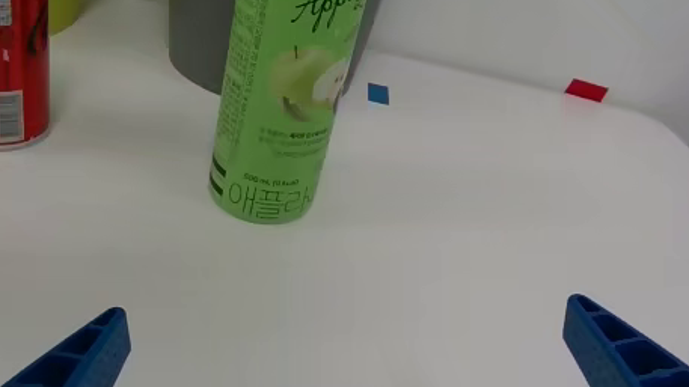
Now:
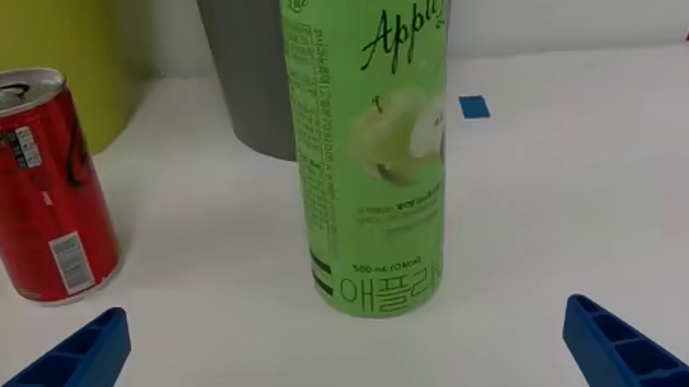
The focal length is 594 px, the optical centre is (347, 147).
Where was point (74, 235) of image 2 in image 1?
[18, 93]
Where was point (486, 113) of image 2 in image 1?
[386, 101]
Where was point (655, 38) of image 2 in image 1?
[541, 82]
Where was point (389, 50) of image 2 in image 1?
[315, 13]
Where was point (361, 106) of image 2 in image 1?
[283, 48]
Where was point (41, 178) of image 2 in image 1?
[7, 37]
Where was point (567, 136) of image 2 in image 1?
[444, 135]
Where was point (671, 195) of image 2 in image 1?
[504, 197]
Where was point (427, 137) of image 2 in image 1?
[326, 88]
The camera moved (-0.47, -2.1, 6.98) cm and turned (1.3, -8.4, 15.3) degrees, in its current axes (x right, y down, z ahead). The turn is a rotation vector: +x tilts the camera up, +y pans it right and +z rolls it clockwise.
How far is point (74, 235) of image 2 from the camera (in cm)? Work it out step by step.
Same point in image 1: (18, 93)
Lens distortion: small
Corrected for the turn = (18, 93) rotated by (-1.3, 8.4, -15.3) degrees = (123, 181)
Shift in y = 181 - 235 = -54 px
Pixels from centre = 181 - 147 = 34 px
Depth = (focal length × move down - pixels from centre × move ahead) / shift = (594 × (-2.1) - 34 × 6.98) / (-54) = (-1247.4 - 237.32) / (-54) = -1484.72 / (-54) = 27.5 cm
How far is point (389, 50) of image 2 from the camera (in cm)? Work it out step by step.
Same point in image 1: (315, 13)
Lens distortion: small
Corrected for the turn = (315, 13) rotated by (-1.3, 8.4, -15.3) degrees = (369, 29)
Shift in y = 29 - 50 = -21 px
Pixels from centre = 29 - 147 = -118 px
Depth = (focal length × move down - pixels from centre × move ahead) / shift = (594 × (-2.1) - (-118) × 6.98) / (-21) = (-1247.4 - (-823.64)) / (-21) = -423.76 / (-21) = 20.2 cm
